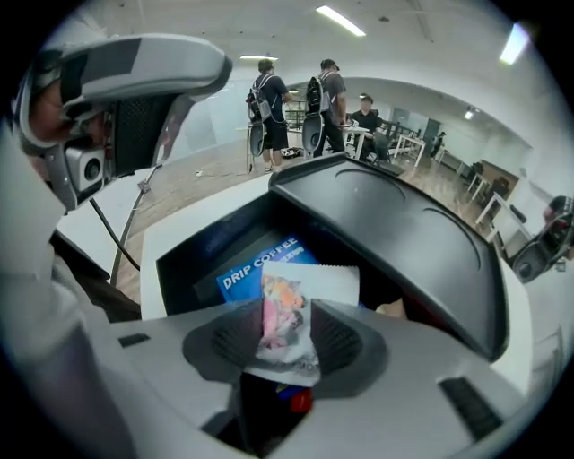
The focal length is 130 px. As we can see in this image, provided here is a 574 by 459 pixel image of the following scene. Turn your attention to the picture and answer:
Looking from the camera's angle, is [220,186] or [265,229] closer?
[265,229]

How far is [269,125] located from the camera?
1.394 meters

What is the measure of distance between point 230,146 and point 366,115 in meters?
3.822

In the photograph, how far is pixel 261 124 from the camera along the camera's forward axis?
1416mm

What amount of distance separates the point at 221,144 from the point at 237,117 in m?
1.125

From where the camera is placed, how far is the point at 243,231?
0.446ft

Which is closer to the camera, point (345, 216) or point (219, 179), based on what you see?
point (345, 216)

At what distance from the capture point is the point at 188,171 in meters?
2.501

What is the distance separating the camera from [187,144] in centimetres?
344.4

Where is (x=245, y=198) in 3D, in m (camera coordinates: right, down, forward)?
(-0.082, -0.064, 0.247)

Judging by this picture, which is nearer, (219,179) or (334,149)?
(334,149)

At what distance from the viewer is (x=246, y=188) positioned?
10.78 inches

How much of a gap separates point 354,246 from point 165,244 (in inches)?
9.86

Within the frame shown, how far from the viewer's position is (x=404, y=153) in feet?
11.696

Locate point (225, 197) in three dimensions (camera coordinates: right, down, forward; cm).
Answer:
(-12.5, -6.9, 25.2)

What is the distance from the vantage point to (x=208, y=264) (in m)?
0.128

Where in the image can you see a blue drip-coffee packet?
(246, 270)

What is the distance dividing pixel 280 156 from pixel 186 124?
4.163m
